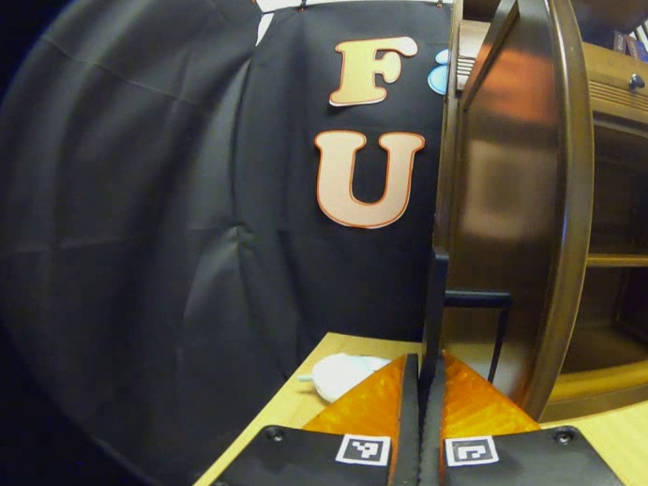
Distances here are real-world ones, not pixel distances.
How far apart, point to point, are the spot at pixel [388, 263] and the spot at pixel [430, 174]? No need to be exact. Spell it out.
Thirty-one centimetres
Find the depth of the spot at pixel [346, 207]. No need to be exact. Spell it out.
Eighty-six centimetres
Does the spot at pixel [388, 263] lie farther from the camera than the spot at pixel [308, 288]?
No
Am I right that the spot at pixel [265, 400] is closer to the camera than the spot at pixel [196, 136], or not?
No
How far is it from the spot at pixel [346, 207] over to the spot at pixel [203, 244]? No need to be exact. Spell it out.
Forty-five centimetres
I'd like the distance from the camera to the spot at pixel [203, 244]. No need to be exact. Spell it out.
Eighty-six centimetres
From the camera, how far is the spot at pixel [430, 174]? No need to be exact. Spell it out.
Seventy-five centimetres
How distant is the spot at pixel [196, 136] from the spot at pixel [308, 288]? No need to be exact. Spell it out.
Sixty-four centimetres
